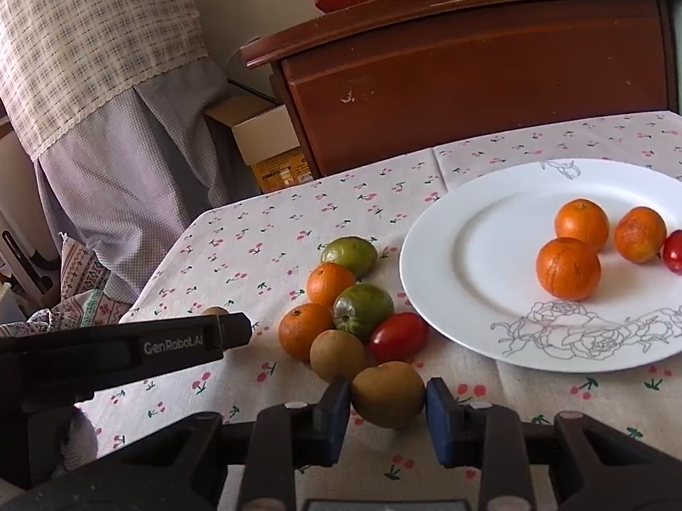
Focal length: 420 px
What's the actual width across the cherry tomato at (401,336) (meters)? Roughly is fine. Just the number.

0.03

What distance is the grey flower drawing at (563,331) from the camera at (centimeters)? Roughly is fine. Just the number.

17

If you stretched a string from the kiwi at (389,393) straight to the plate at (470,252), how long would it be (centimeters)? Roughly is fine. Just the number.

14

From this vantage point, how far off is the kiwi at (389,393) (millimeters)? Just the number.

134

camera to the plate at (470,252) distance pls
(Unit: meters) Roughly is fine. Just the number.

0.25

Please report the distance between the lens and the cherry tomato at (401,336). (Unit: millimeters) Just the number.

197

